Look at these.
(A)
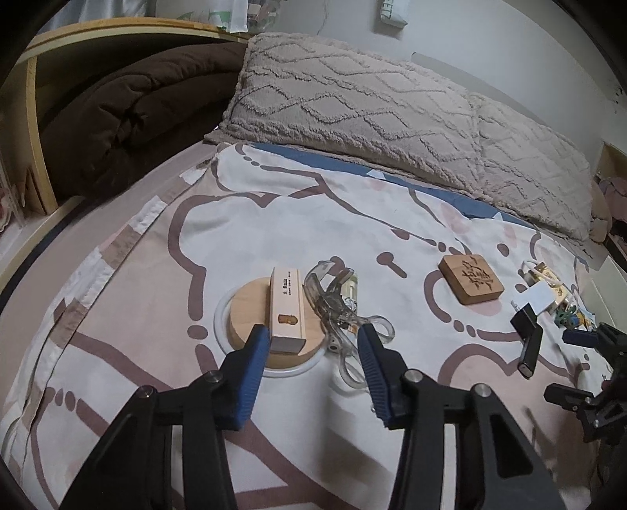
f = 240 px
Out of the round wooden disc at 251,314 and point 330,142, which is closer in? The round wooden disc at 251,314.
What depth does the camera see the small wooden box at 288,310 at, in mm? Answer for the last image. ~137 millimeters.
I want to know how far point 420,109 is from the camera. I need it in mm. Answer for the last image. ~438 millimeters.
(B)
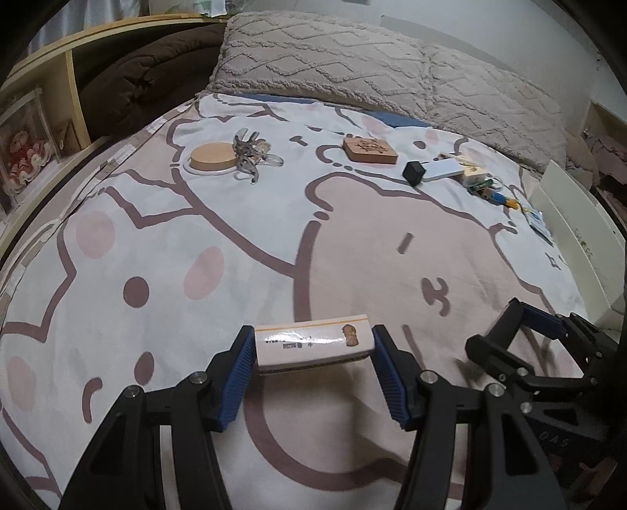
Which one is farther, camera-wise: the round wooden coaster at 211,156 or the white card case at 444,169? The white card case.
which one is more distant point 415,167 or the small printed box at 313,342 Point 415,167.
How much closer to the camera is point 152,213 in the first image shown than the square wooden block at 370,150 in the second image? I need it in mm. 149 millimeters.
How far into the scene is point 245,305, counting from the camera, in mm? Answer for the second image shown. ~154 millimeters.
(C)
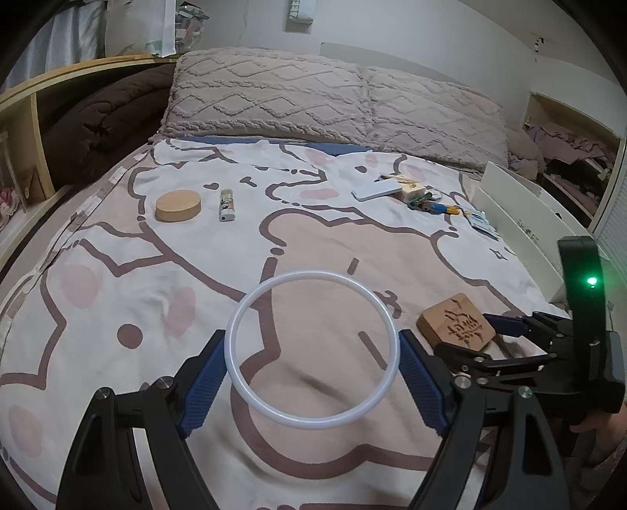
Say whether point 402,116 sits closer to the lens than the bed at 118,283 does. No.
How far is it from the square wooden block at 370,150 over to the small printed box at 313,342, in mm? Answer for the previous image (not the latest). ~313 millimeters.
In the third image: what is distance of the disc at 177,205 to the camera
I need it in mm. ~277 millimeters.
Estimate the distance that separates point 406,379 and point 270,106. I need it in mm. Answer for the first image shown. ~534 millimeters.
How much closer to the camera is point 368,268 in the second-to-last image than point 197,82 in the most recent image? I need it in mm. 320 millimeters.
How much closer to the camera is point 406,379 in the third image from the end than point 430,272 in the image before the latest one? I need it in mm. 116 millimeters.
